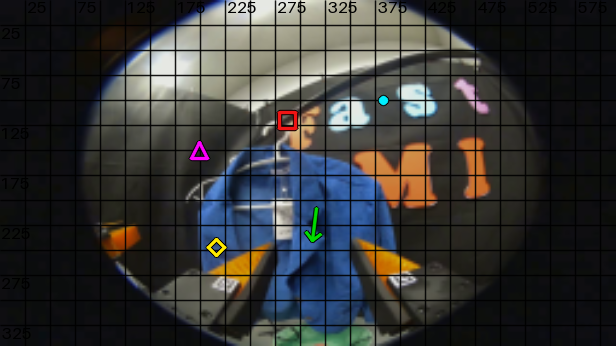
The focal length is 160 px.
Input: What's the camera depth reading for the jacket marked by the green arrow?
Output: approximately 243 millimetres
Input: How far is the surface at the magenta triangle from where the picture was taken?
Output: approximately 865 millimetres
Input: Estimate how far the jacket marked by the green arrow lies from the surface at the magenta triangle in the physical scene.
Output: approximately 1042 millimetres
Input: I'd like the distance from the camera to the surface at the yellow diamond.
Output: approximately 243 millimetres
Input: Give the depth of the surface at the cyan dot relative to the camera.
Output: approximately 651 millimetres
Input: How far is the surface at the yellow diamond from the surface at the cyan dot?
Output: approximately 944 millimetres
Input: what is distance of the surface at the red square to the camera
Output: approximately 285 millimetres
